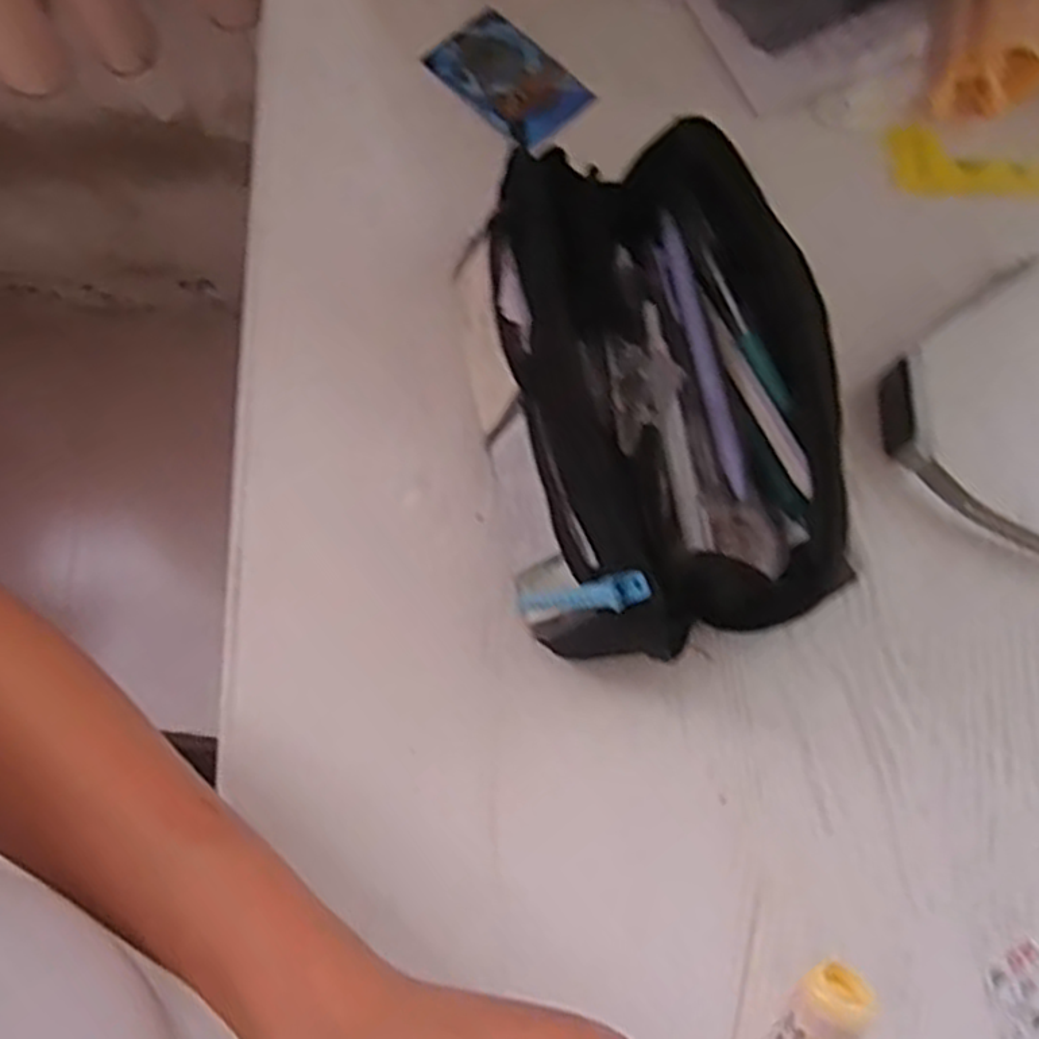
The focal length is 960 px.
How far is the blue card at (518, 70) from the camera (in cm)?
50.7
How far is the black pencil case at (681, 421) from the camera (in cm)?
41.1
